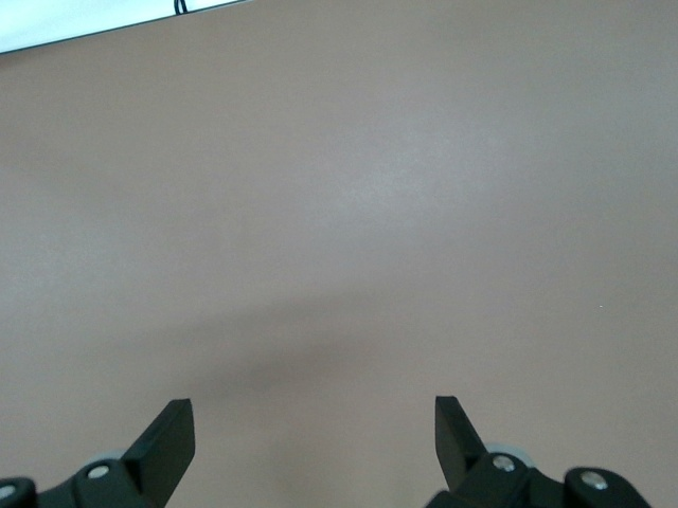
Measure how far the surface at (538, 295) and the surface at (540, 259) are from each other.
5.7 cm
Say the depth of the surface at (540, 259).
64.1 cm
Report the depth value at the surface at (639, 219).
63.4 cm
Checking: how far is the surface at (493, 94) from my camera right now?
63.0 cm
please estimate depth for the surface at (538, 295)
64.5 cm
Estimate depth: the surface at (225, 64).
63.8 cm
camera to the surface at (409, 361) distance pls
65.6 cm
